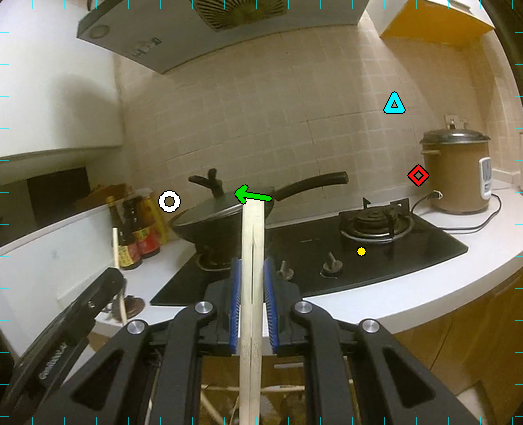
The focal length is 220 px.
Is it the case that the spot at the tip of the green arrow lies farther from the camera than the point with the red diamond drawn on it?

No

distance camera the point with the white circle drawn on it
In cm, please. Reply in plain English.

It's 91.2 cm away.

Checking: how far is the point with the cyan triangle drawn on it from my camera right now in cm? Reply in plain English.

Estimated at 68.0 cm.

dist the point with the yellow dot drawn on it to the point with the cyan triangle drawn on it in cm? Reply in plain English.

It's about 65.1 cm.

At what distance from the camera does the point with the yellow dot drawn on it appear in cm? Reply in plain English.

Maybe 45.6 cm.

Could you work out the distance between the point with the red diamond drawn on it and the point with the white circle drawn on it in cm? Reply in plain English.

That's roughly 108.1 cm.

